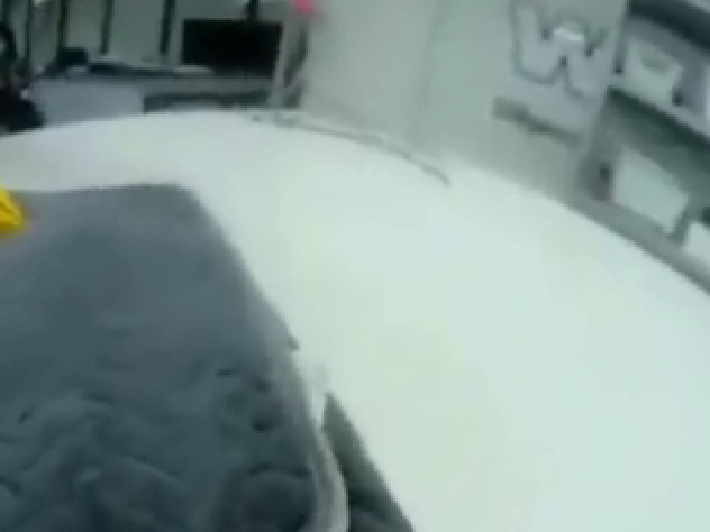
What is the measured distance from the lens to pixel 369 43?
2574 mm

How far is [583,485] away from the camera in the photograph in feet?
0.64

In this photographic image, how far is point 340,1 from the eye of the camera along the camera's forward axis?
2552 mm

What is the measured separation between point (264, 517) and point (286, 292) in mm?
180

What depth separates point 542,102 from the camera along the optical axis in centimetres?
243.5

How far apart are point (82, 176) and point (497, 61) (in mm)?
2582

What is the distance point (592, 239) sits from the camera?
2.535 feet

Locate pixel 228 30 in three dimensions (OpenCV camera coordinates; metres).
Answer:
(-0.778, -1.761, 3.093)

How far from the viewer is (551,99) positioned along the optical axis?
2.41 meters

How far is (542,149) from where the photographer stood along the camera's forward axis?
250.6cm

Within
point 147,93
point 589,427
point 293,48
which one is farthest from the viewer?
point 293,48

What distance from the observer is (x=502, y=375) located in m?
0.26

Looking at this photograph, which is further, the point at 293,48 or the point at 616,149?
the point at 293,48

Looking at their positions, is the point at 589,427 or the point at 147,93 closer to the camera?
the point at 589,427

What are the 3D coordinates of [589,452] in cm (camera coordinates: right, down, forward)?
(13.1, 8.8, 22.1)

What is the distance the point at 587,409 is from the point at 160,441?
0.799ft

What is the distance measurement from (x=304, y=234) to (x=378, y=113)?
2476 mm

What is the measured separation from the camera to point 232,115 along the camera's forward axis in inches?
37.72

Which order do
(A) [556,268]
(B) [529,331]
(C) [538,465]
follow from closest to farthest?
1. (C) [538,465]
2. (B) [529,331]
3. (A) [556,268]

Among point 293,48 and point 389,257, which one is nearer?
point 389,257

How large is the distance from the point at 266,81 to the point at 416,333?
9.093 ft

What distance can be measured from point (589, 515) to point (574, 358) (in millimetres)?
153

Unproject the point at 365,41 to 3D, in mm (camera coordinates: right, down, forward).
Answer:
(127, -1319, 2579)
